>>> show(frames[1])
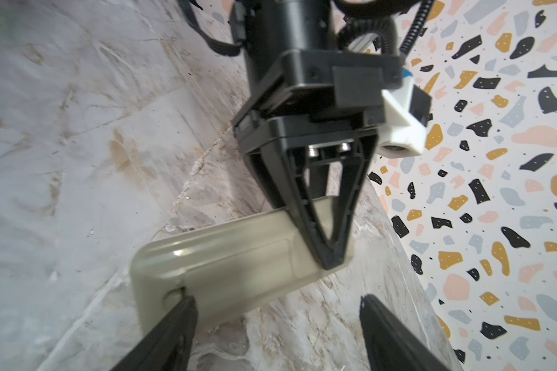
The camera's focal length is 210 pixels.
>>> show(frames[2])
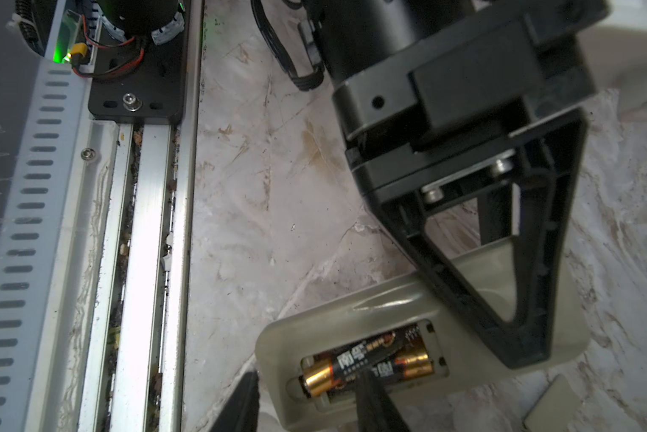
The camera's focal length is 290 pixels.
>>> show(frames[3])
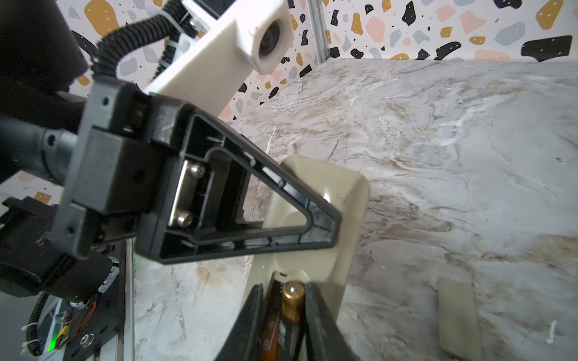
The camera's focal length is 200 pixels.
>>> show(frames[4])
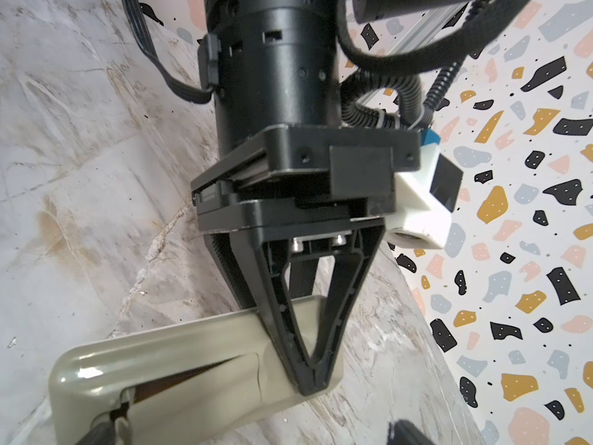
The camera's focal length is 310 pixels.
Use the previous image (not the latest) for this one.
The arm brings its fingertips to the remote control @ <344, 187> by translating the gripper 0.03 m to the right, 0.04 m up and 0.02 m forward.
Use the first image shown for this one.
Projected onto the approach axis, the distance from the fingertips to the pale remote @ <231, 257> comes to 0.02 m.
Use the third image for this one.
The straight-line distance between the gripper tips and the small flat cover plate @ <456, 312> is 0.16 m.
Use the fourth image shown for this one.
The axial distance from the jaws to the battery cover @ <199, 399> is 0.02 m.
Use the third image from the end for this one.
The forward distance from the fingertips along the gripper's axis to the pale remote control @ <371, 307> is 0.03 m.
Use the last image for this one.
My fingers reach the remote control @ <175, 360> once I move 0.03 m to the left, 0.00 m up and 0.03 m forward.
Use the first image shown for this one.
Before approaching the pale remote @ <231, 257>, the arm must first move 0.02 m to the left and 0.01 m up.
